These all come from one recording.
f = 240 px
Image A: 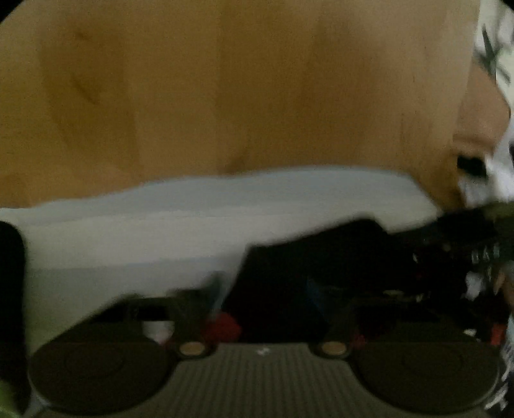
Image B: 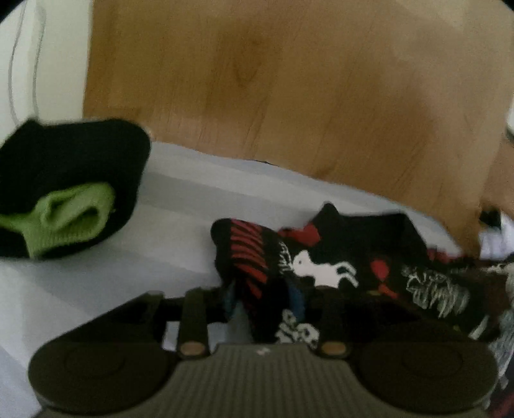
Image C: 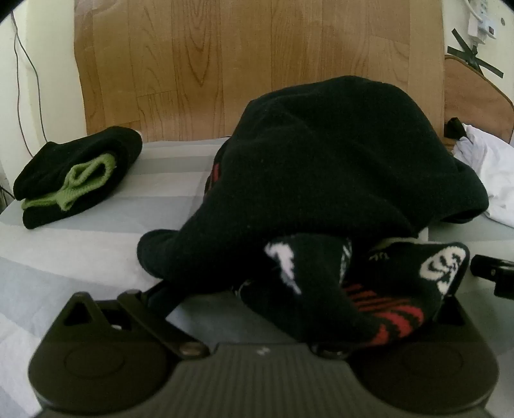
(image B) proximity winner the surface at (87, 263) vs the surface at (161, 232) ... The surface at (87, 263).
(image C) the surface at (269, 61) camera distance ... 356mm.
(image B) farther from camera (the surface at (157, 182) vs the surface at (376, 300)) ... The surface at (157, 182).
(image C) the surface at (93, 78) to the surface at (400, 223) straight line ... 550mm.
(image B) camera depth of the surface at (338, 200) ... 301mm.
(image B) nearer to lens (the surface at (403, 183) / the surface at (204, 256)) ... The surface at (204, 256).
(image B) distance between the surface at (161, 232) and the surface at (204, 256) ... 42mm.
